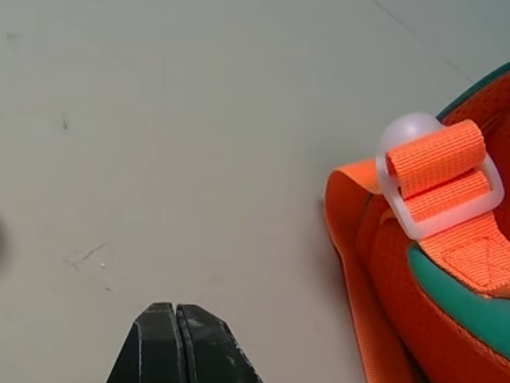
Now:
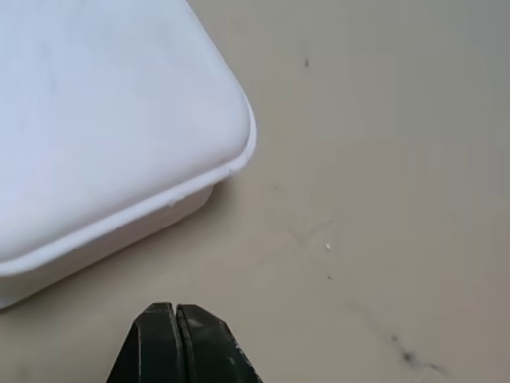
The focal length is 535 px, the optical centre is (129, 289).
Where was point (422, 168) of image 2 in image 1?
[182, 182]
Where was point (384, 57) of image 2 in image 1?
[134, 103]
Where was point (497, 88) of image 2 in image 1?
[244, 104]
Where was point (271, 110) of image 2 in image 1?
[33, 168]
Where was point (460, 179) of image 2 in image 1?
[219, 183]
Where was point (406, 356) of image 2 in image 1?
hidden
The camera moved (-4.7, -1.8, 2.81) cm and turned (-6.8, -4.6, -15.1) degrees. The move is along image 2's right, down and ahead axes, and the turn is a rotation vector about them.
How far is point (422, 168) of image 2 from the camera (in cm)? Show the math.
Match in image 1: (182, 182)
Lens distortion: small
Without the rotation = (182, 182) rotated by (6.8, 4.6, 15.1) degrees = (264, 137)
Disparity in x = 264 - 422 = -158 px
Pixels from centre = 264 - 129 = 135 px
Depth = (focal length × move right - pixels from centre × move ahead) / disparity = (535 × (-4.7) - 135 × 2.81) / (-158) = (-2514.5 - 379.35) / (-158) = -2893.85 / (-158) = 18.3 cm
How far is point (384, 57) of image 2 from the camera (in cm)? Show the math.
Match in image 1: (134, 103)
Lens distortion: small
Without the rotation = (134, 103) rotated by (6.8, 4.6, 15.1) degrees = (238, 41)
Disparity in x = 238 - 384 = -146 px
Pixels from centre = 238 - 129 = 109 px
Depth = (focal length × move right - pixels from centre × move ahead) / disparity = (535 × (-4.7) - 109 × 2.81) / (-146) = (-2514.5 - 306.29) / (-146) = -2820.79 / (-146) = 19.3 cm
